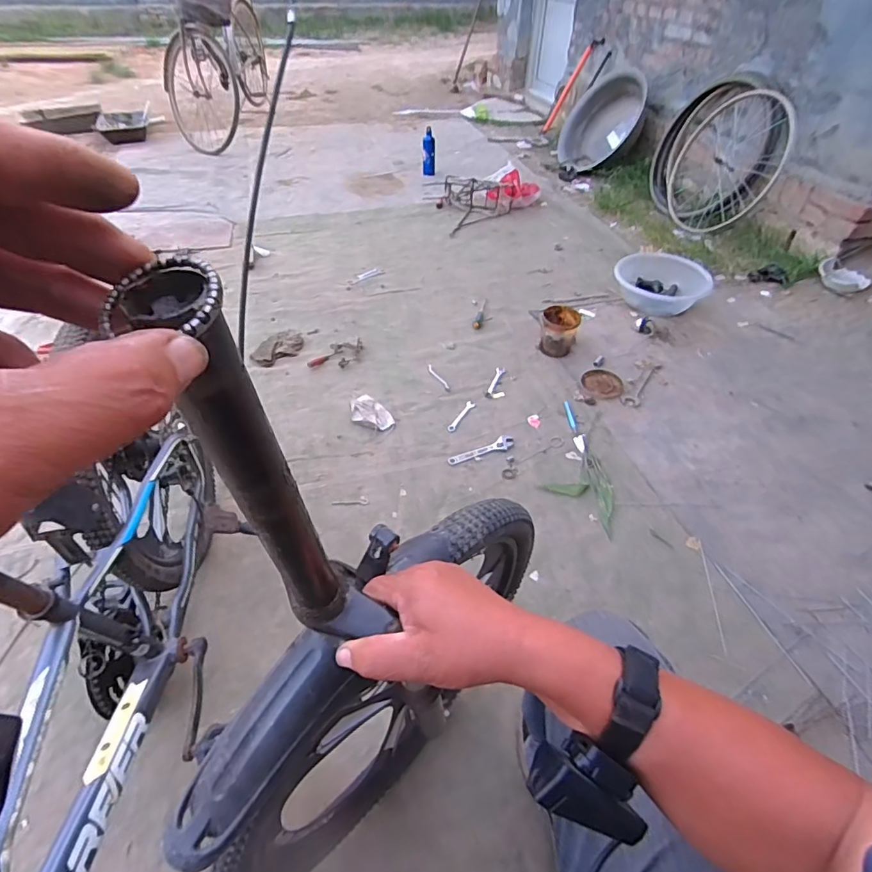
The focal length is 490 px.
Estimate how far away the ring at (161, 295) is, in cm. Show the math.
Edge pixels: (104, 304), (222, 303)
Actual size parallel to the image plane ≈ 3.8 cm
Apparent size = √((222 - 104)² + (304 - 303)²) = 118 px
Distance from the camera = focal length · actual size / apparent size = 490 · 3.8 / 118 = 15.8 cm
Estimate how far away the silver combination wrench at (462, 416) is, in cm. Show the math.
Edge pixels: (473, 402), (448, 432)
Actual size parallel to the image plane ≈ 11.5 cm
Apparent size = √((473 - 448)² + (432 - 402)²) = 39 px
Distance from the camera = focal length · actual size / apparent size = 490 · 11.5 / 39 = 144.5 cm
